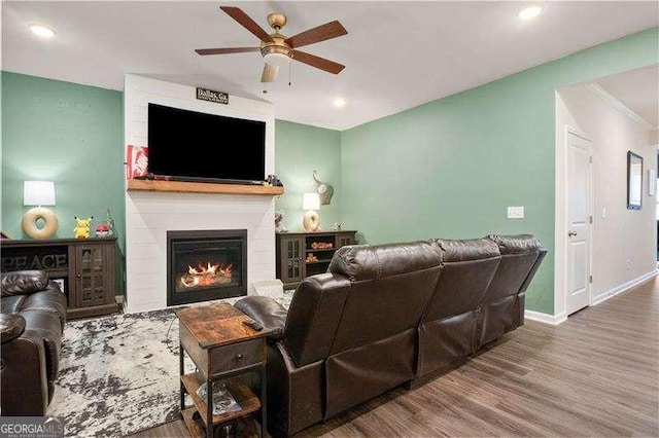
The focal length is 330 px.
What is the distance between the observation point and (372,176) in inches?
224

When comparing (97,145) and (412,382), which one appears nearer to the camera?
(412,382)

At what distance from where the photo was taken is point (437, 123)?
4.59 meters

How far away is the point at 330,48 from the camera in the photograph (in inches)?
126

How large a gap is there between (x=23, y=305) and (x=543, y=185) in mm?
4813

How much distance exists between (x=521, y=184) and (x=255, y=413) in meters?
3.51

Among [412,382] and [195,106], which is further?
[195,106]

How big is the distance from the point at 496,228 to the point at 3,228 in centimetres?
563

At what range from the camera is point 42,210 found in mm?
3637

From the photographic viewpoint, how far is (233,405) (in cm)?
153

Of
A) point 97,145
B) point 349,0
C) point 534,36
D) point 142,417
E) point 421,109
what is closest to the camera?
point 142,417

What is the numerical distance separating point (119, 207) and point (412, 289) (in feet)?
13.2

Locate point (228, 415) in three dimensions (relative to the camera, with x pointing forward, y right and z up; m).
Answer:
(1.47, -0.46, -0.89)

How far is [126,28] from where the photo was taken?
2.81 m

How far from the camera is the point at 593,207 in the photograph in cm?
405

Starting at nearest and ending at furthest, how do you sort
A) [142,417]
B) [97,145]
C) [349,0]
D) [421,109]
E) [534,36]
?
[142,417] < [349,0] < [534,36] < [97,145] < [421,109]

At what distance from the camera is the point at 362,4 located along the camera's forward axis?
8.29 feet

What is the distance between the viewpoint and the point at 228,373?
4.67ft

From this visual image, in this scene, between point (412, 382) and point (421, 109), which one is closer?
point (412, 382)

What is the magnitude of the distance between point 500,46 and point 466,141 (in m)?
1.27

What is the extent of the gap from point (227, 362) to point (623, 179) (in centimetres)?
598

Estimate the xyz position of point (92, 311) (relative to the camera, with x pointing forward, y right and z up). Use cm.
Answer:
(359, -261, -101)

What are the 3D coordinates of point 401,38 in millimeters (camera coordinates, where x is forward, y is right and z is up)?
(2992, 656, 1657)
